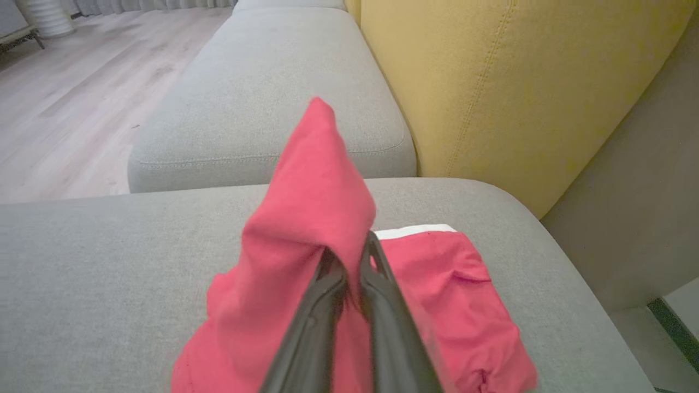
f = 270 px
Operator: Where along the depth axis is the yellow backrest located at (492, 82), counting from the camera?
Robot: 0.367 meters
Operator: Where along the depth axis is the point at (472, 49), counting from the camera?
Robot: 0.366 meters
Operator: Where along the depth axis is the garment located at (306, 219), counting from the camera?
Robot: 0.087 meters
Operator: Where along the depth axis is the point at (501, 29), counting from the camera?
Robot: 0.328 meters
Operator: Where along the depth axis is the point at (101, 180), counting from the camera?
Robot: 0.918 meters
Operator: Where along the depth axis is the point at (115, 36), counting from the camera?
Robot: 2.069 meters
